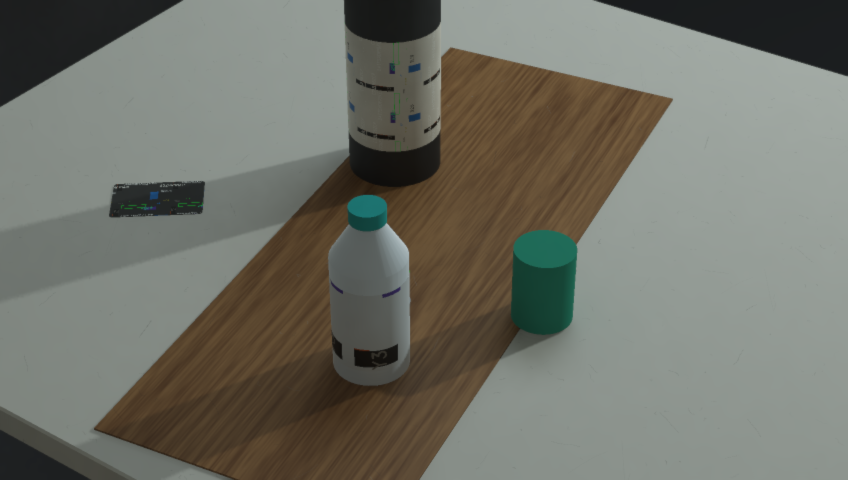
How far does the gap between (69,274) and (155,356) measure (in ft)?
0.470

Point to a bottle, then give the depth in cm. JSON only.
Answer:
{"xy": [369, 297], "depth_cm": 120.0}

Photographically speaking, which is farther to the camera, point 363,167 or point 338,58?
point 338,58

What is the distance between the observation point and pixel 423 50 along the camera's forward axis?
4.608 ft

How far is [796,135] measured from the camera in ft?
5.104

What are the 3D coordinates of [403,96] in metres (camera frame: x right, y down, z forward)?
(-0.019, -0.131, 1.422)

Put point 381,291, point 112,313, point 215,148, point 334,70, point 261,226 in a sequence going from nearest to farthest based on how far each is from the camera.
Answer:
point 381,291 → point 112,313 → point 261,226 → point 215,148 → point 334,70

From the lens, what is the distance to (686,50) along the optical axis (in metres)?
1.694

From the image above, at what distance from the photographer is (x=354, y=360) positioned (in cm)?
124.0

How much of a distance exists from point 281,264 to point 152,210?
15.2 cm

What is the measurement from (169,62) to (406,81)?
36.9 centimetres

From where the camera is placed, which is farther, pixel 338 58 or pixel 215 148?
pixel 338 58

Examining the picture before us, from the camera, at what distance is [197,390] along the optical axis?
1249 millimetres

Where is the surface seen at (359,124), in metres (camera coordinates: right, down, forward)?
(-0.060, -0.107, 1.455)

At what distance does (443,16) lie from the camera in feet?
5.765

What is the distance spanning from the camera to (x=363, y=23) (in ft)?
4.547

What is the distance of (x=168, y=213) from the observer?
144.8 centimetres

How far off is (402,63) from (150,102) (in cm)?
33.4
